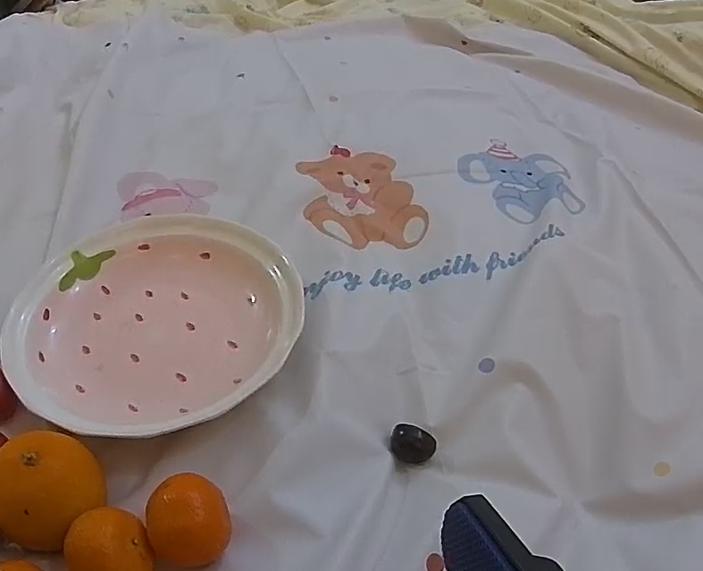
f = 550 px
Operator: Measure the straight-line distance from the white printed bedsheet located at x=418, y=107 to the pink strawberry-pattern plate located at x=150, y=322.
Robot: About 40.6cm.
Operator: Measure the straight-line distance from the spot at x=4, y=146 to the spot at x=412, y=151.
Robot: About 43.9cm.
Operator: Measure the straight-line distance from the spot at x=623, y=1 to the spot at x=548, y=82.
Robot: About 42.7cm.
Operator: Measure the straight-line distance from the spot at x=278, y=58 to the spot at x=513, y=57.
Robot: About 35.4cm.
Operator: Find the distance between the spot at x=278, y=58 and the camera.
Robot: Roughly 71.9cm from the viewpoint.
